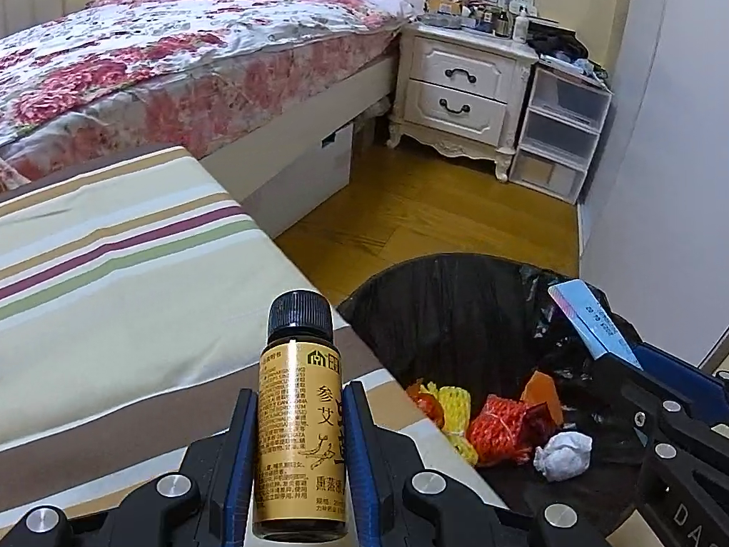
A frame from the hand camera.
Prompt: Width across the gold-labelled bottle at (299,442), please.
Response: 2.2 centimeters

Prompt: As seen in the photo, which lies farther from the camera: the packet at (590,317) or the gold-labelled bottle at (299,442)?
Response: the packet

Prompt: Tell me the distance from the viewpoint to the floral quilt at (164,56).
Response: 68.8 centimeters

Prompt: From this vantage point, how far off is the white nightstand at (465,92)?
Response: 148.6 centimeters

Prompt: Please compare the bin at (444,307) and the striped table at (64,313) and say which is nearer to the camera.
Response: the striped table

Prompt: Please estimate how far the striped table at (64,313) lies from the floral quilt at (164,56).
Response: 65.5 centimeters

